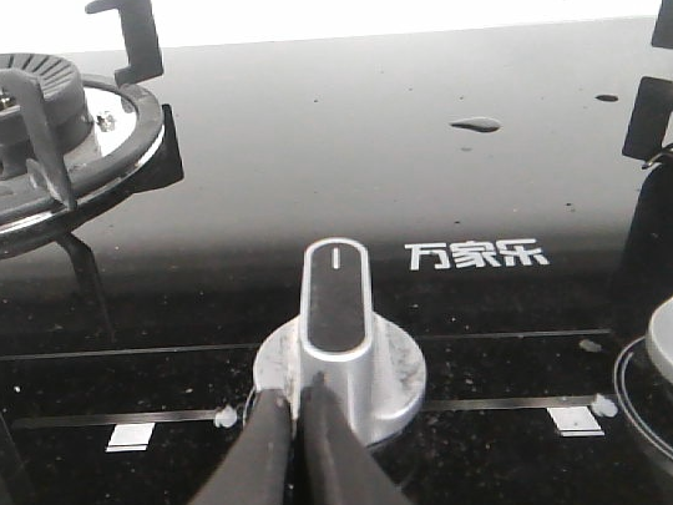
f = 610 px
Distance from the fingertips to the silver stove knob at pixel (339, 344): 0.8 inches.
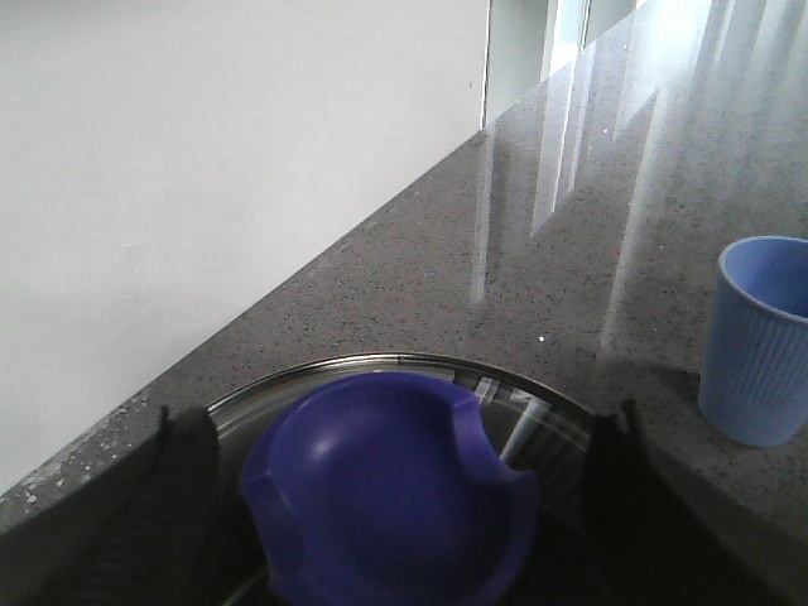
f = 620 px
Distance from the fingertips to the pale-blue ribbed cup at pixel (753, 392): 12.0 inches.
